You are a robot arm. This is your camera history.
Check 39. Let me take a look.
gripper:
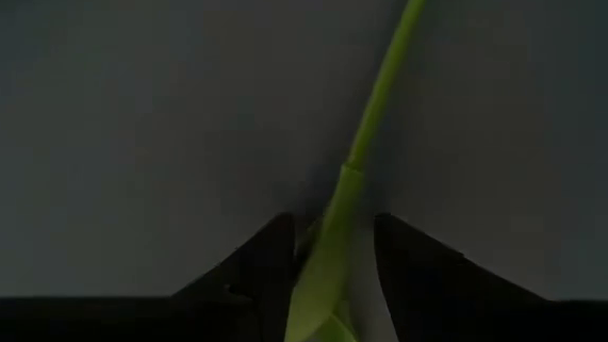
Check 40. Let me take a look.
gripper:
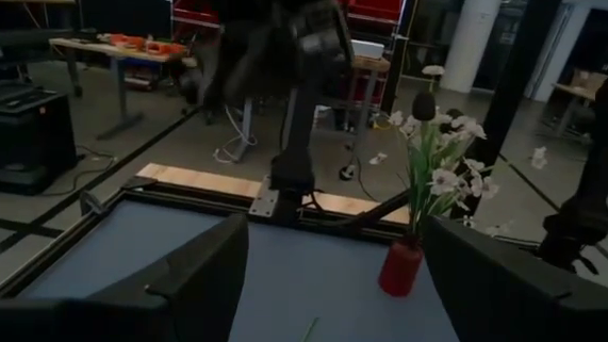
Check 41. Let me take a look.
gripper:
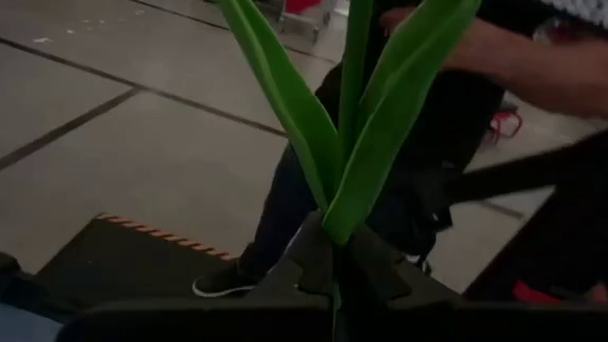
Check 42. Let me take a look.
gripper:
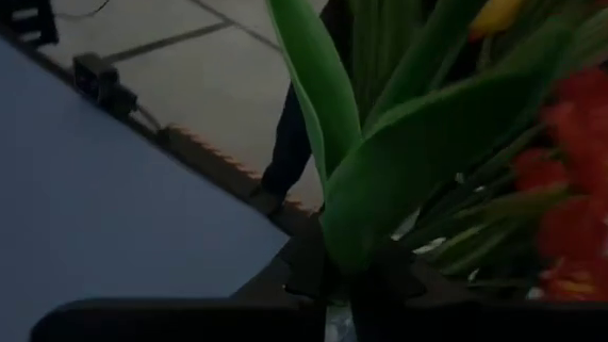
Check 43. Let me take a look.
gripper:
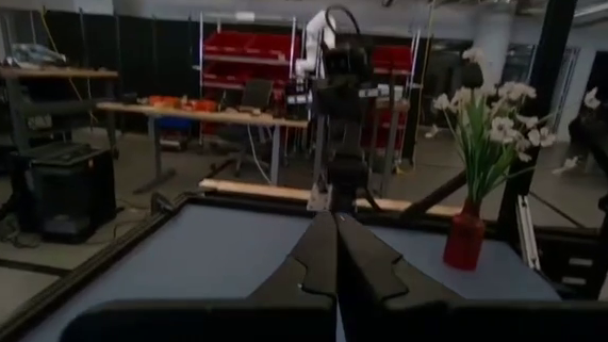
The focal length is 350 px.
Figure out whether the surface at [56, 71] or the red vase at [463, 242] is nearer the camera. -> red vase at [463, 242]
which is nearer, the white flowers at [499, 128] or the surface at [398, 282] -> surface at [398, 282]
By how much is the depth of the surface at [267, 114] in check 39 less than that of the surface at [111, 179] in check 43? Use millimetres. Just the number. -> 2367
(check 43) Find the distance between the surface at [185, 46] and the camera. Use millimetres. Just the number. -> 4162
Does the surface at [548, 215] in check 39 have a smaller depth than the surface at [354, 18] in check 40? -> Yes
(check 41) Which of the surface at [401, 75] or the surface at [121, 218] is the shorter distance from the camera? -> surface at [401, 75]
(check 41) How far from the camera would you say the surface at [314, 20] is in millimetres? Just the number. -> 3877
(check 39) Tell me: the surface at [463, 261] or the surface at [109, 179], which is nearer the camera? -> surface at [463, 261]
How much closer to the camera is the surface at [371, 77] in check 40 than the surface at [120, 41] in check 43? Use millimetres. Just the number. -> 1432
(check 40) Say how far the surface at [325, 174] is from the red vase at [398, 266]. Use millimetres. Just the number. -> 2286
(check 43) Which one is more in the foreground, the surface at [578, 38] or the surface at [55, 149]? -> surface at [55, 149]
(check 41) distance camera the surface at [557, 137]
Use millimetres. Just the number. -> 3036
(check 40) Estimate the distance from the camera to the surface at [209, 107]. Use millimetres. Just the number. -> 281
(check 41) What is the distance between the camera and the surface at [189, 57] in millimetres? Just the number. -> 2967
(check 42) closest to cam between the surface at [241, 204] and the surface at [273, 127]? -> surface at [241, 204]
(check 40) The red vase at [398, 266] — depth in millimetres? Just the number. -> 600
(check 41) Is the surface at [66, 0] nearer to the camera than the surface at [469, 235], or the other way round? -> surface at [469, 235]
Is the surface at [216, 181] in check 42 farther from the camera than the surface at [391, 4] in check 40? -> No
